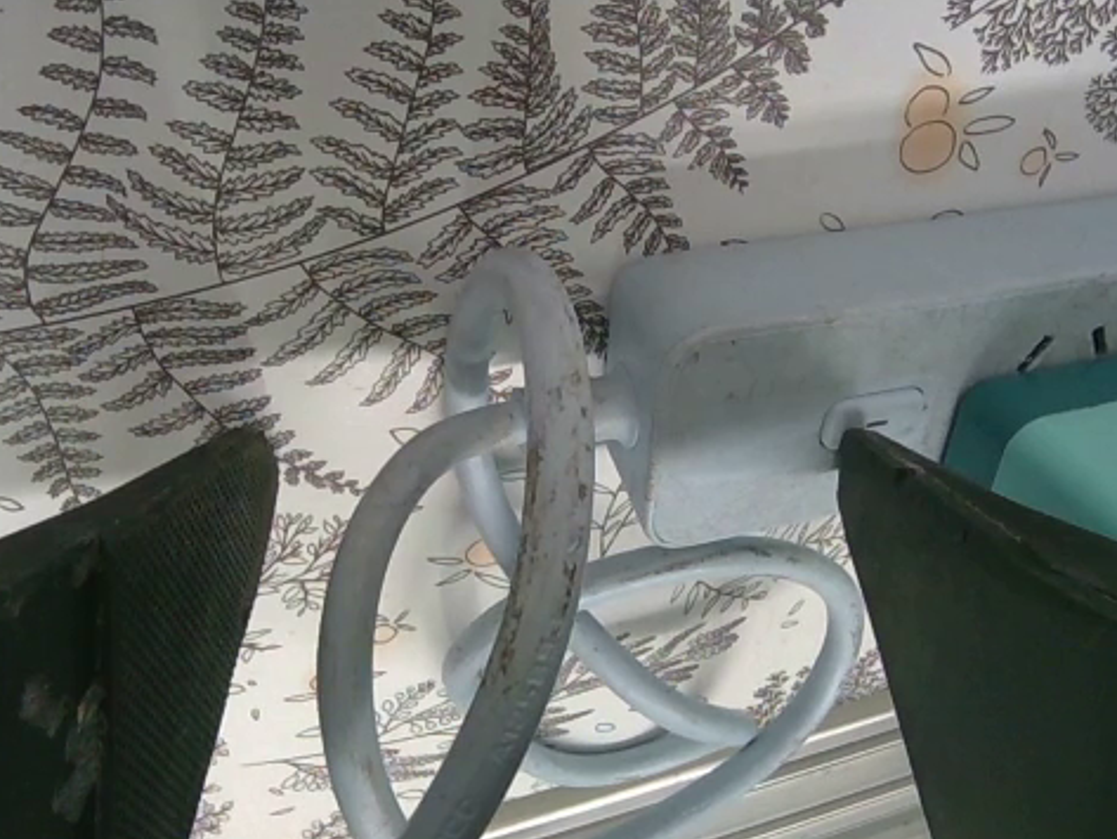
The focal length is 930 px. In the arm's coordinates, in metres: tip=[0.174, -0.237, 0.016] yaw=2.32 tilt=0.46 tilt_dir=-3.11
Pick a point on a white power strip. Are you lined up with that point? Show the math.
White power strip: pixel (752, 350)
Going straight down, the gripper lands at: (528, 405)
Offset right in the picture ≈ 0.026 m
Offset up in the picture ≈ 0.021 m
Picture right, in the arm's axes = (cos(yaw), sin(yaw)) = (cos(2.32), sin(2.32)) = (-0.681, 0.732)
Picture up, in the arm's axes = (-sin(yaw), cos(yaw)) = (-0.732, -0.681)
Move = offset right × picture right + offset up × picture up = 0.026 × (-0.681, 0.732) + 0.021 × (-0.732, -0.681) = (-0.033, 0.005) m
Target = tip + move = (0.174, -0.237) + (-0.033, 0.005) = (0.141, -0.232) m
Distance to move = √((-0.033)² + 0.005²) = 0.033 m
Lined up (within 0.02 m)? 0.033 ≥ 0.02, so no
